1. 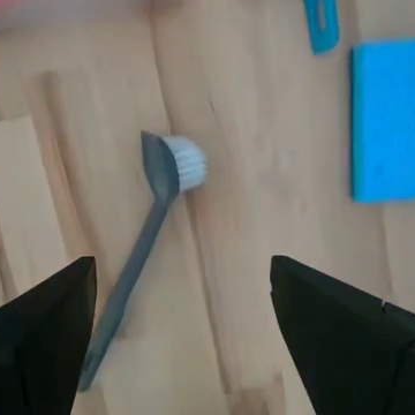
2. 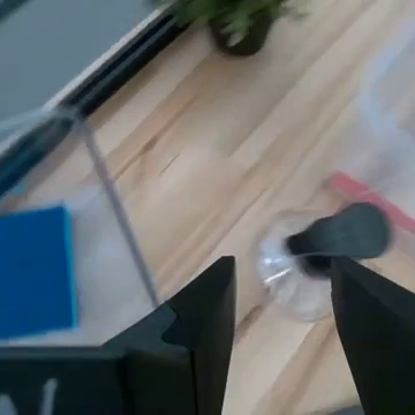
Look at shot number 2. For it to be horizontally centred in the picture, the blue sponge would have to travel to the right.
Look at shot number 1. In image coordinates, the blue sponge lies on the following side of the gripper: right.
